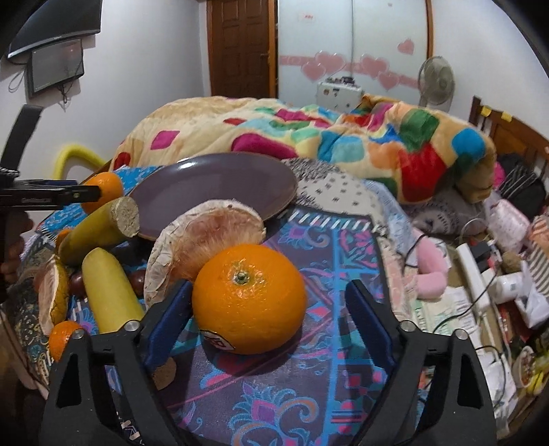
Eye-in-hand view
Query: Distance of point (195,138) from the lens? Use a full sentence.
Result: Looking through the camera, point (195,138) is about 0.520 metres away.
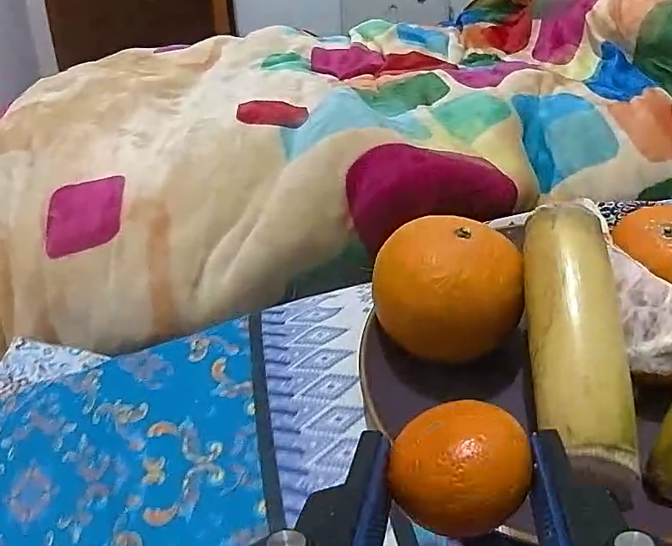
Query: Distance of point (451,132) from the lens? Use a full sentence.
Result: Looking through the camera, point (451,132) is about 0.515 metres away.
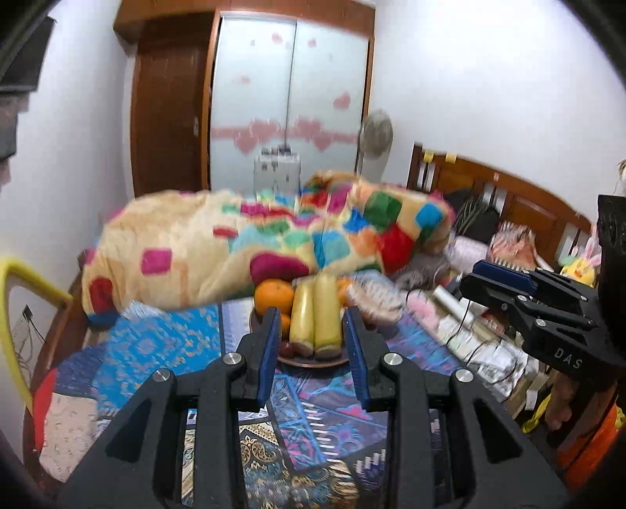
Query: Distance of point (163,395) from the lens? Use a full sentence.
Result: Looking through the camera, point (163,395) is about 0.056 metres away.
